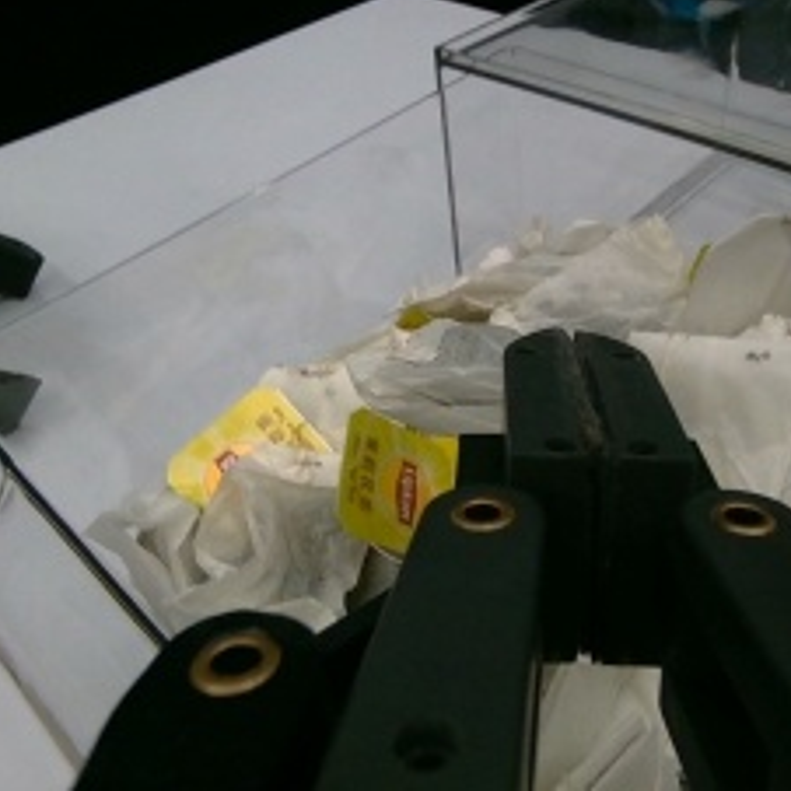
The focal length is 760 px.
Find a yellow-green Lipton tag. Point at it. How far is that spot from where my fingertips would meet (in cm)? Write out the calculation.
Where the fingertips would meet: at (566, 414), depth ≈ 11.2 cm
Yellow-green Lipton tag: at (264, 418), depth ≈ 17.6 cm
Forward = object depth − fingertip depth = 17.6 − 11.2 = 6.4 cm
Right of the fingertips ≈ -6.5 cm
Down from the fingertips ≈ 0.5 cm
Total distance = √(forward² + right² + down²) = √(6.4² + (-6.5)² + 0.5²) = 9.1 cm
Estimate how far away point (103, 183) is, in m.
0.388
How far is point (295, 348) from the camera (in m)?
0.213
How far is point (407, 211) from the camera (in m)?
0.221
